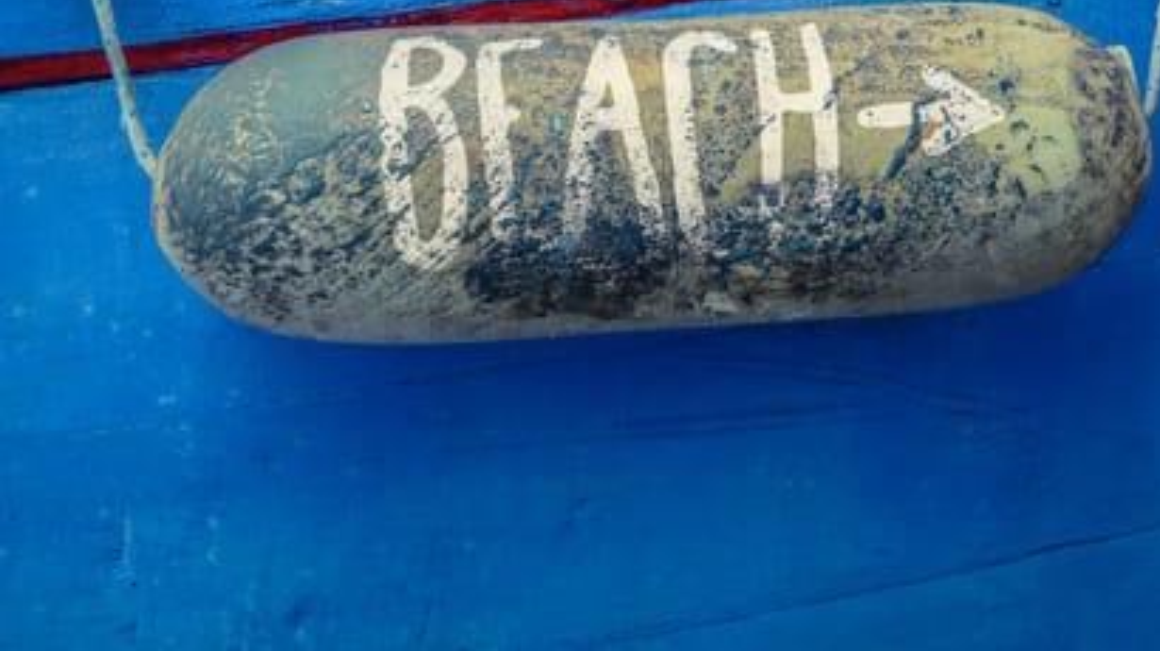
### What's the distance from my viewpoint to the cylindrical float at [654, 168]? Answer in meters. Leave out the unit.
0.932

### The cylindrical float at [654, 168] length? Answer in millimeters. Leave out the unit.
490

